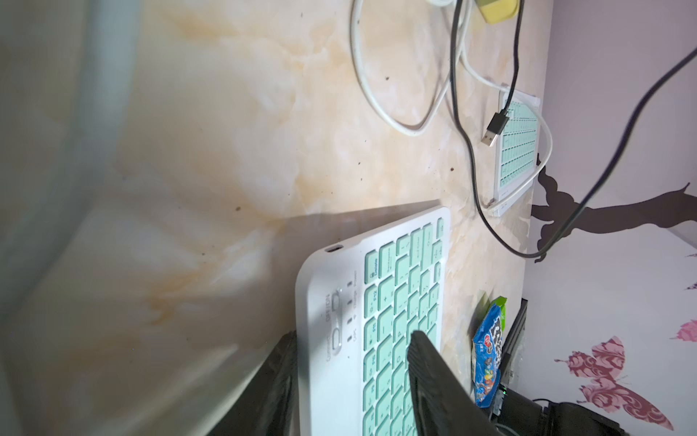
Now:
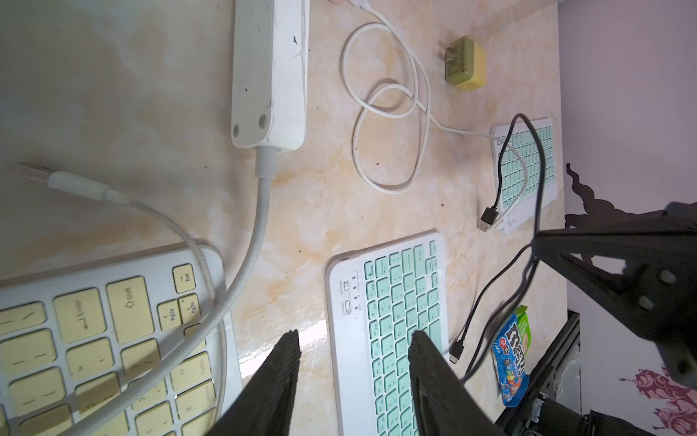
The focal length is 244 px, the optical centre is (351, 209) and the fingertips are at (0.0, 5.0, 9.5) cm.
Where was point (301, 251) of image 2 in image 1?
[242, 210]
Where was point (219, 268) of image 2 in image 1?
out of view
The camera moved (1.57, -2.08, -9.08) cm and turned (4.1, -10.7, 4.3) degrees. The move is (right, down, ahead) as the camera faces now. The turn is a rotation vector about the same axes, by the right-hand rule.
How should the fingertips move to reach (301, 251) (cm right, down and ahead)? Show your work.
In image 1: (242, 210)
Lens distortion: small, but non-square pixels can throw off triangulation
Depth by eye ≈ 18.0 cm
Right of the camera ≈ -3.7 cm
Down from the camera ≈ 2.9 cm
From the fingertips = (right, down, depth) - fingertips = (-3.7, 2.9, 18.0) - (0.0, 5.0, 9.5) = (-3.7, -2.1, 8.5) cm
Between the fingers? no
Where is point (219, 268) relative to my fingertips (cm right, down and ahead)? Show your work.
In image 1: out of view, so can't triangulate
Depth by eye ≈ 14.6 cm
Right of the camera ≈ -7.9 cm
Down from the camera ≈ 3.3 cm
From the fingertips = (right, down, depth) - fingertips = (-7.9, 3.3, 14.6) - (0.0, 5.0, 9.5) = (-7.9, -1.7, 5.1) cm
Between the fingers? no
